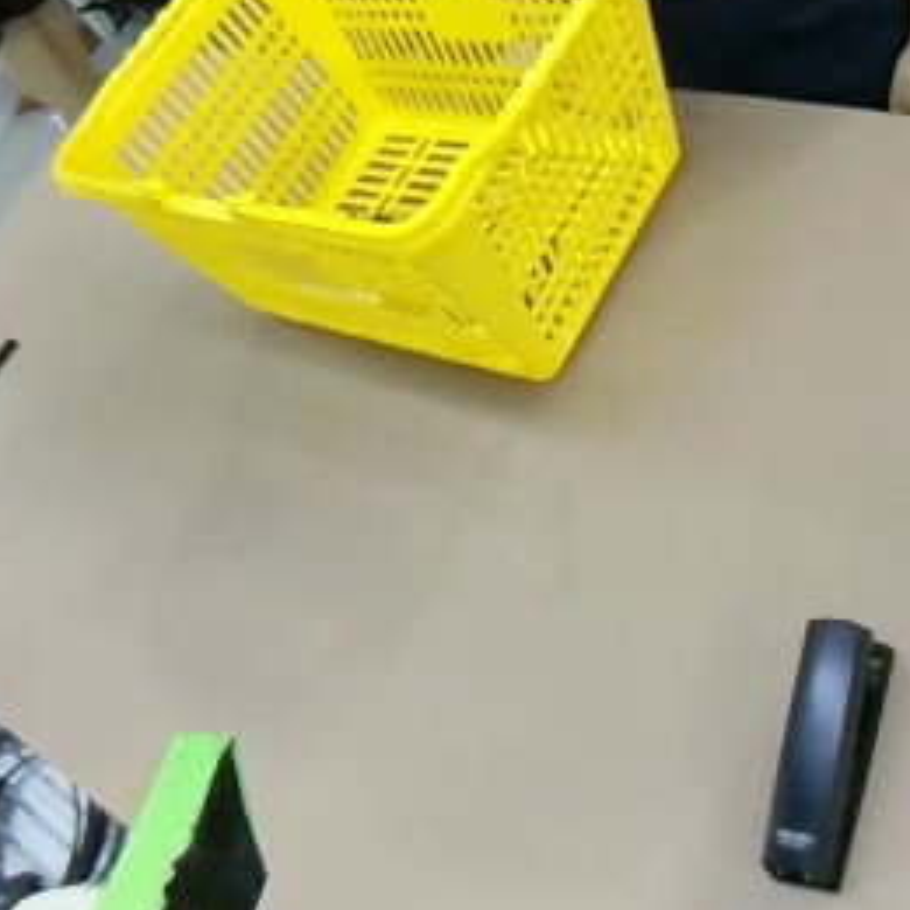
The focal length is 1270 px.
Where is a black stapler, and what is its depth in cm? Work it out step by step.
Pixel: (841, 663)
Edges: (796, 885), (854, 625)
Size in pixels = sqrt((854 - 796)^2 + (885 - 625)^2) = 266 px
Physical size ≈ 11.7 cm
Depth = focal length * physical size / size in pixels = 1270 * 11.7 / 266 = 55.9 cm
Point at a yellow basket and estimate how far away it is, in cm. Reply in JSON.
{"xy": [397, 120], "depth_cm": 94.7}
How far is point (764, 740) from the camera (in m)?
0.585
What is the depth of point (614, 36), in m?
0.683
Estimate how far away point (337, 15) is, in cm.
89.3
